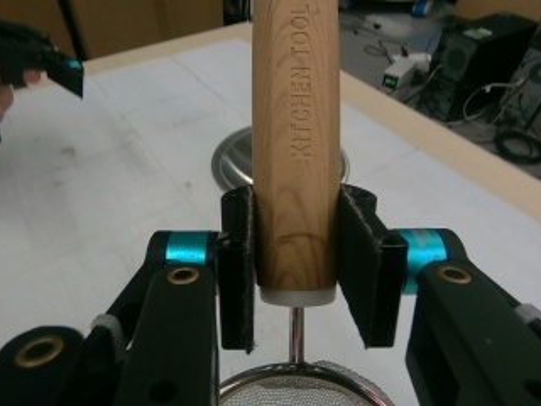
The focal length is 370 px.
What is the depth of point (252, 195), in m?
0.098
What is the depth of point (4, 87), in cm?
33.6
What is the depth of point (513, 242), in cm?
31.9
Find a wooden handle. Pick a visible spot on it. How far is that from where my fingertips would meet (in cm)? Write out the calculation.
Where the fingertips would meet: pixel (285, 224), depth ≈ 11.2 cm
Wooden handle: pixel (295, 46), depth ≈ 9.5 cm
Forward = object depth - fingertip depth = 9.5 - 11.2 = -1.7 cm
Right of the fingertips ≈ 0.1 cm
Down from the fingertips ≈ -4.7 cm
Distance = √(forward² + right² + down²) = √((-1.7)² + 0.1² + (-4.7)²) = 5.0 cm
